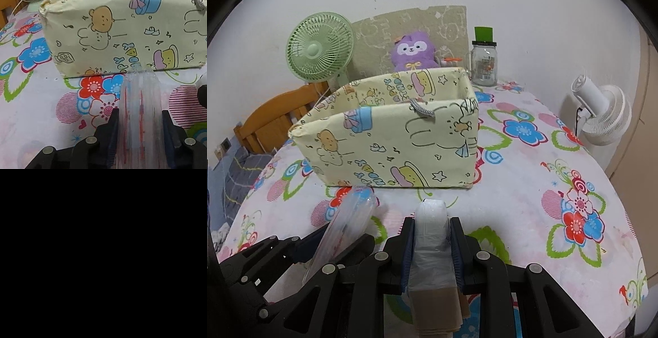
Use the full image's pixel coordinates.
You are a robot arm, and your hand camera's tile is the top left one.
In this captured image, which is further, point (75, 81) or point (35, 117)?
point (75, 81)

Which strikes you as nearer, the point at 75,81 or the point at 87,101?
the point at 87,101

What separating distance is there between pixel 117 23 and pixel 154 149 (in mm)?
105

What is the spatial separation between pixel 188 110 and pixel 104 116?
0.293ft

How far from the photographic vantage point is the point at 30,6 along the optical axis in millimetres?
417

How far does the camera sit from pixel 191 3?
101 millimetres

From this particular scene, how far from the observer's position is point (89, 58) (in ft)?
0.49

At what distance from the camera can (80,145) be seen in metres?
0.08

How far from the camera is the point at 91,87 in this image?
17.3 centimetres

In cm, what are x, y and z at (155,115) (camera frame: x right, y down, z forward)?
(3.7, 2.3, 10.0)

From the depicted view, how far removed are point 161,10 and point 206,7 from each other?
4.9 cm

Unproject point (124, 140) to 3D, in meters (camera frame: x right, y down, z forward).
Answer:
(0.013, 0.038, 0.094)

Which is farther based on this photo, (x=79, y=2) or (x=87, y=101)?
(x=87, y=101)

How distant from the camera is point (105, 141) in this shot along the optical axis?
0.270 feet

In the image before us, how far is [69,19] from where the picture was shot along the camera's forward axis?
115 mm

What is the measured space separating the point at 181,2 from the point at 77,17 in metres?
0.09

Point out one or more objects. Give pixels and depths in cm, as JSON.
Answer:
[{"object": "yellow cartoon-print fabric box", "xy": [133, 33], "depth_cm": 12.9}]

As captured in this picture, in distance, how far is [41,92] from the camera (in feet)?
0.58
